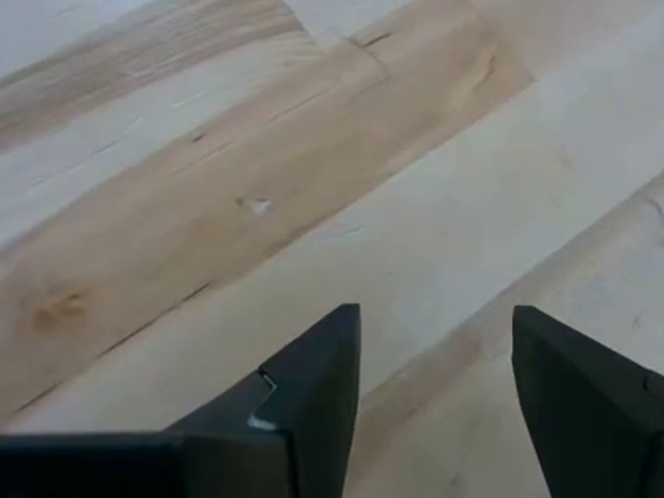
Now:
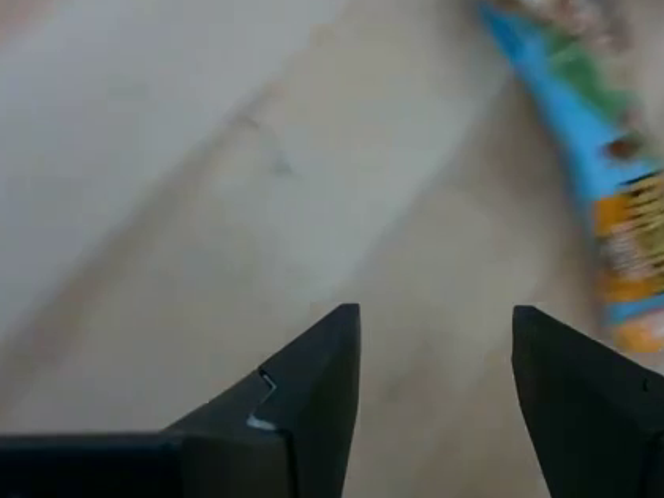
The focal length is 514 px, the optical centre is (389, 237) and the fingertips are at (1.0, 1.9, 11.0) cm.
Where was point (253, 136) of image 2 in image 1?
[651, 213]
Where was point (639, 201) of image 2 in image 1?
out of view
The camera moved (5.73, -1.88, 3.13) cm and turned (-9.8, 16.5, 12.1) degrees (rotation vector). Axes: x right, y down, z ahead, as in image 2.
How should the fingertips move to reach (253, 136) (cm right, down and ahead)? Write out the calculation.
Match in image 1: (651, 213)
Lens distortion: small
Corrected for the turn = (651, 213) rotated by (9.8, -16.5, -12.1) degrees = (471, 93)
Shift in x = 471 − 253 = 218 px
Pixels from centre = 471 − 389 = 82 px
Depth = (focal length × move right − pixels from centre × move ahead) ÷ shift = (514 × 5.73 − 82 × 3.13) ÷ 218 = (2945.22 − 256.66) ÷ 218 = 2688.56 ÷ 218 = 12.3 cm
Right of the camera = (x − centre x) × depth ÷ focal length = (253 − 389) × 12.3 ÷ 514 = -3.3 cm
Down from the camera = (y − centre y) × depth ÷ focal length = (136 − 237) × 12.3 ÷ 514 = -2.4 cm
From the fingertips = (right, down, depth) − fingertips = (-3.3, -2.4, 12.3) − (1.0, 1.9, 11.0) = (-4.3, -4.3, 1.3) cm
Between the fingers? no
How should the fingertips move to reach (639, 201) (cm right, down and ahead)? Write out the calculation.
Match in image 1: out of view, so can't triangulate
Depth by eye ≈ 13.3 cm
Right of the camera = (x − centre x) × depth ÷ focal length = (639 − 389) × 13.3 ÷ 514 = 6.5 cm
Down from the camera = (y − centre y) × depth ÷ focal length = (201 − 237) × 13.3 ÷ 514 = -0.9 cm
From the fingertips = (right, down, depth) − fingertips = (6.5, -0.9, 13.3) − (1.0, 1.9, 11.0) = (5.5, -2.8, 2.3) cm
Between the fingers? no
